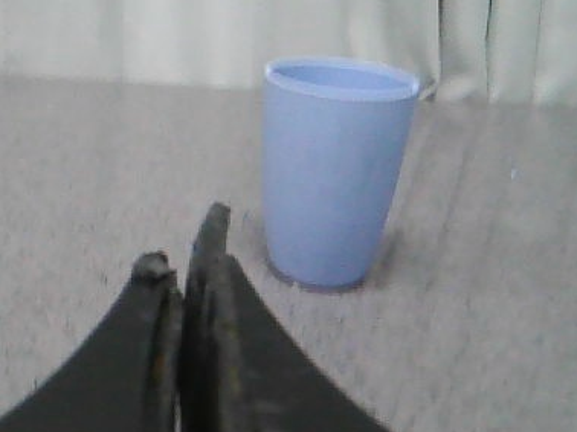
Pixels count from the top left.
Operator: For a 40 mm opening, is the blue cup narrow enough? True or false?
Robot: False.
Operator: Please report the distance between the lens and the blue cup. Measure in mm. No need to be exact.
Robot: Approx. 356 mm.
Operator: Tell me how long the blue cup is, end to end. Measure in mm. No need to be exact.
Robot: Approx. 126 mm.
